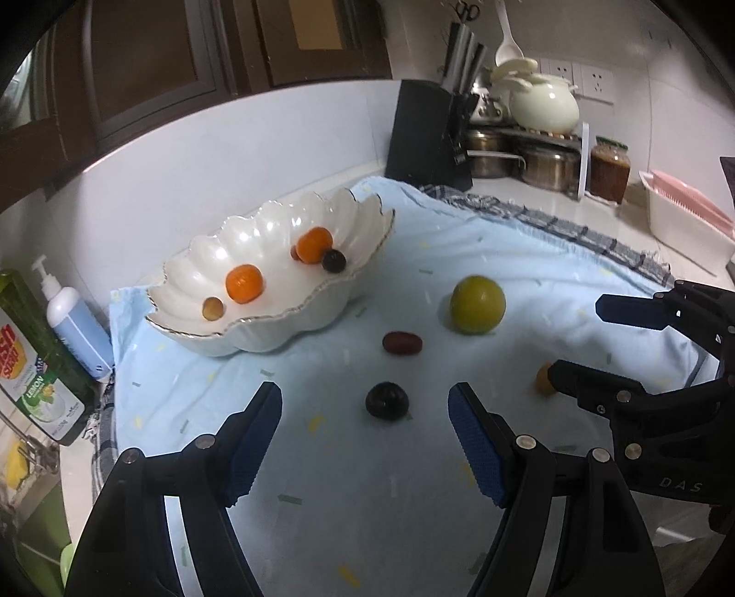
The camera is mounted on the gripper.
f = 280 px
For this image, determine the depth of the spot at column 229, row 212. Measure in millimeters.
381 millimeters
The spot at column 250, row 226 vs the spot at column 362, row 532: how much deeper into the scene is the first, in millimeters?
254 millimeters
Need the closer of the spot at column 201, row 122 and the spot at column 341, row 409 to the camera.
the spot at column 341, row 409
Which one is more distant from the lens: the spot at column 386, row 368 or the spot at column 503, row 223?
the spot at column 503, row 223
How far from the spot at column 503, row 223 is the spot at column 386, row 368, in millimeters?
280 millimeters
